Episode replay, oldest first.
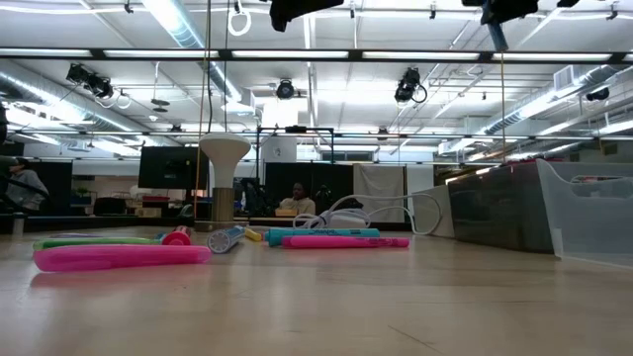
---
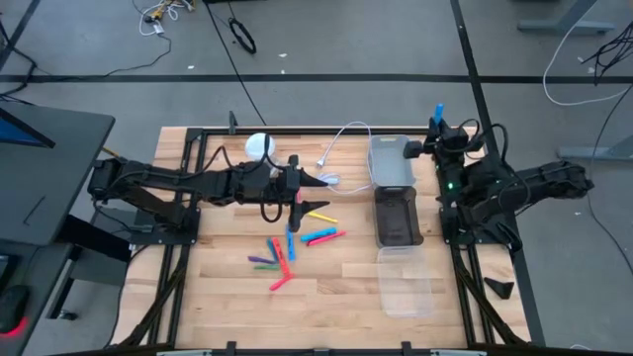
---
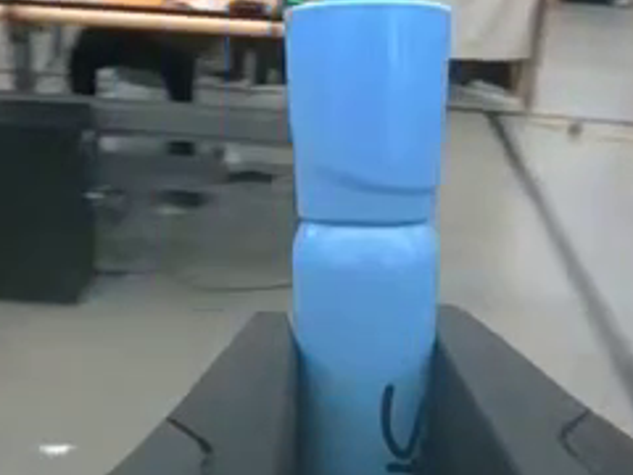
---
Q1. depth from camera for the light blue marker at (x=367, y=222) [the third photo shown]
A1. It's about 0.09 meters away.

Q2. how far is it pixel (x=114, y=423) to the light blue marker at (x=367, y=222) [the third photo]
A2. 2.06 meters or so.

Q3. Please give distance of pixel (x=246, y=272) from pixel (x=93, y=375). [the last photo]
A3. 0.73 meters or so.

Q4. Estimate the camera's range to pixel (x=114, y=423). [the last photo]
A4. 2.04 meters, roughly.

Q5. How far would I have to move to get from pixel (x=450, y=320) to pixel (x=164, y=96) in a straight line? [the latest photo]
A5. Straight line: 2.90 meters.

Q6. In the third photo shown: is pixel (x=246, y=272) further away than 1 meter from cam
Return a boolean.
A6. True

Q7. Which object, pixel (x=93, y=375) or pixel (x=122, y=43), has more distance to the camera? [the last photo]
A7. It's pixel (x=122, y=43).

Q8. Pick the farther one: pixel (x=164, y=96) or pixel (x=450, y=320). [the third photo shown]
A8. Pixel (x=164, y=96) is the farther one.

